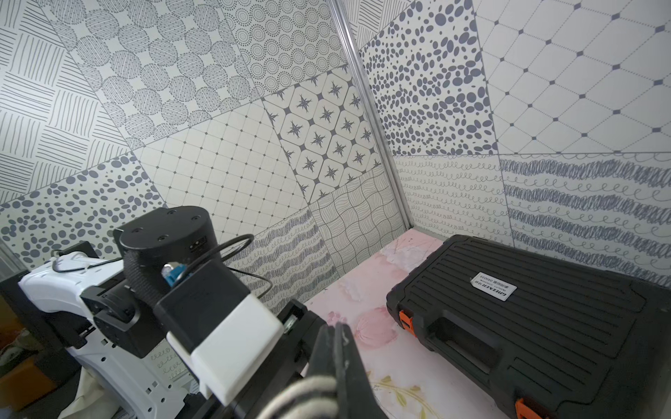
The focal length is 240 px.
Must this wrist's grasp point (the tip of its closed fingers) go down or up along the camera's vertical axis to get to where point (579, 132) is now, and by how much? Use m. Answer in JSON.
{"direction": "up", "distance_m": 0.156}

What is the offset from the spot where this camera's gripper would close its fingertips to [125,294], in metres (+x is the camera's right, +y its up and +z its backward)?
(-0.189, -0.026, -0.118)

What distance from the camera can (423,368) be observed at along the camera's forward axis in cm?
45.8

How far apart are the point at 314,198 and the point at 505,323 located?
578 millimetres

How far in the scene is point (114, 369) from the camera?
374 millimetres

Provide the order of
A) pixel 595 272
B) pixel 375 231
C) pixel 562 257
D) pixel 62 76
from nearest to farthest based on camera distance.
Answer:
pixel 595 272
pixel 562 257
pixel 62 76
pixel 375 231

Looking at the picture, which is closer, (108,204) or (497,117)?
(497,117)

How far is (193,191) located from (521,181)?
80.3 centimetres

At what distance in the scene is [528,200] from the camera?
1.604 ft

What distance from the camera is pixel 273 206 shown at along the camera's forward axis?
0.75m

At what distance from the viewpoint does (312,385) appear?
0.211 feet

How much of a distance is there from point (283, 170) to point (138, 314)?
575mm

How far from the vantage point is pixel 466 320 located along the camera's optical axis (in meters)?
0.42

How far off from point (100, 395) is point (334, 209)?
2.583 ft

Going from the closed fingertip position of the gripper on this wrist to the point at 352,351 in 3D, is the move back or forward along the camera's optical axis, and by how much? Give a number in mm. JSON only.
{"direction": "back", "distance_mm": 18}

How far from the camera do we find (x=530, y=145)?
43.9cm

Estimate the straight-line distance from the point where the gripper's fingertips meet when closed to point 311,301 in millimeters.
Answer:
727

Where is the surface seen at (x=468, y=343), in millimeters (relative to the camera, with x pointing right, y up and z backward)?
(243, -231, -419)

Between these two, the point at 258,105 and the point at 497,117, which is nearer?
the point at 497,117

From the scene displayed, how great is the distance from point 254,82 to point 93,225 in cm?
53.8

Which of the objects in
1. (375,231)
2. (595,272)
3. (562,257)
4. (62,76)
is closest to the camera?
(595,272)

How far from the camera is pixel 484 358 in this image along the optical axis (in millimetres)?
396

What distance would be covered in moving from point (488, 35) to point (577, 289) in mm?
433

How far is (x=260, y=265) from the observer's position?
767mm

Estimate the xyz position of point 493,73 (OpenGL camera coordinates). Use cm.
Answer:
(30.2, 22.9, -43.9)

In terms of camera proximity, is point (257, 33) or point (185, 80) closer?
point (185, 80)

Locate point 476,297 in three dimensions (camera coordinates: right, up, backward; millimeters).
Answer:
(278, -167, -452)
